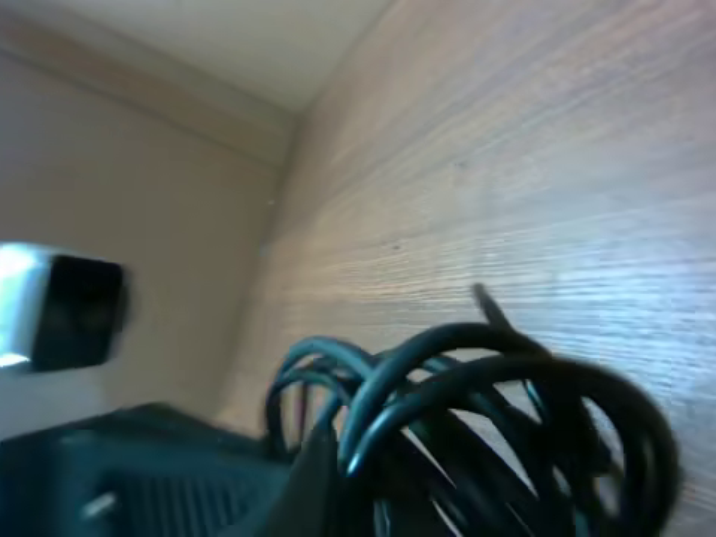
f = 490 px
range to the spot at (115, 193) = 80.5 centimetres.
range to the spot at (658, 160) = 19.5 centimetres.
range to the spot at (595, 217) = 21.6 centimetres.
